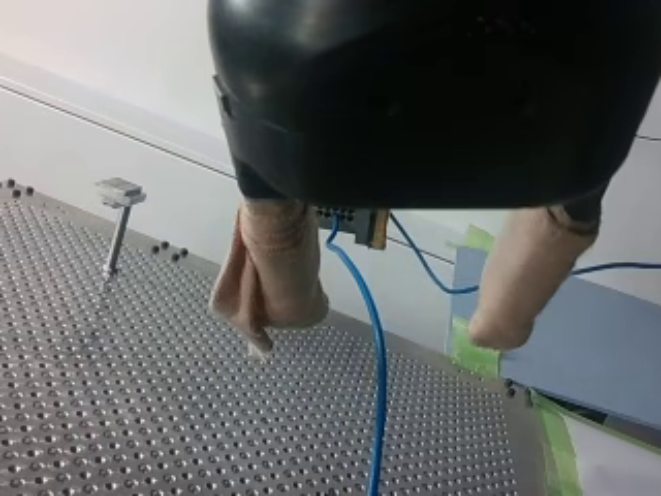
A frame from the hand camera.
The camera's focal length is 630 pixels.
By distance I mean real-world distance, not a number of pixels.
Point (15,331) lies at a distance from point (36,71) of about 1012 millimeters.
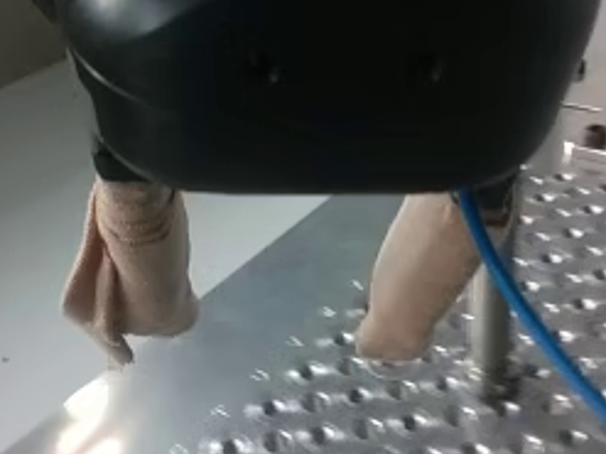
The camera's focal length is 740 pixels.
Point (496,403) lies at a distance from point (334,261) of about 95 millimeters.
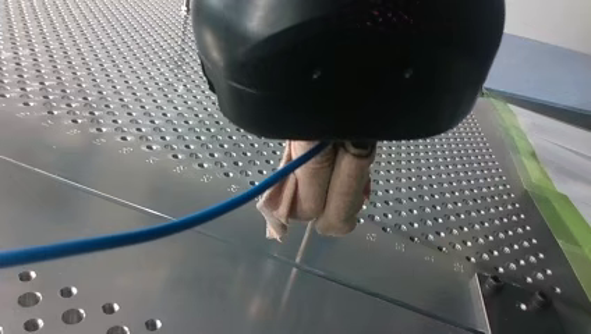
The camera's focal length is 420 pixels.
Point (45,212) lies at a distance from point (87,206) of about 20 millimeters.
